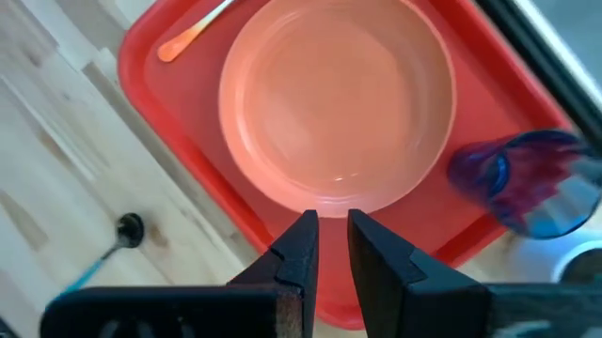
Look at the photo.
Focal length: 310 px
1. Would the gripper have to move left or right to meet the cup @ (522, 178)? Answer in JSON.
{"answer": "right"}
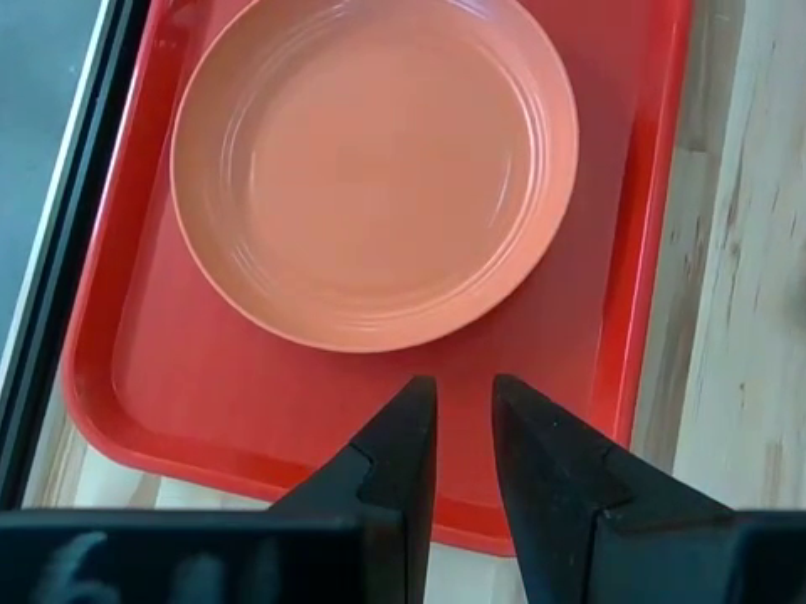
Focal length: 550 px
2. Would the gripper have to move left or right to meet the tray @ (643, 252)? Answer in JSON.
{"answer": "right"}
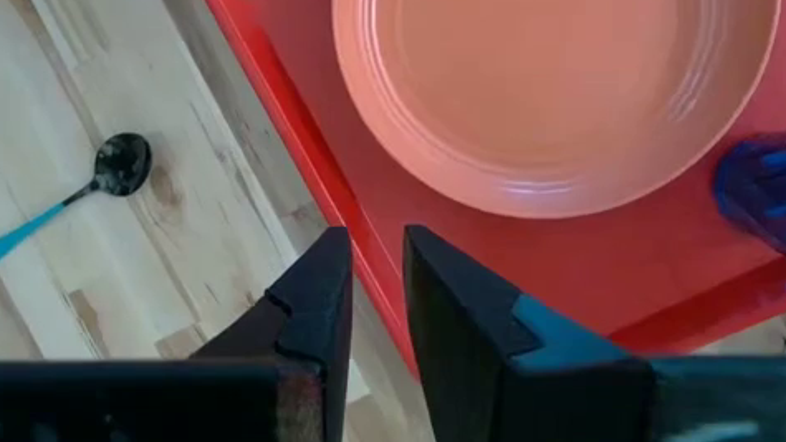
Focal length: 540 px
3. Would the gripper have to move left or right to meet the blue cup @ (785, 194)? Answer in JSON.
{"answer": "right"}
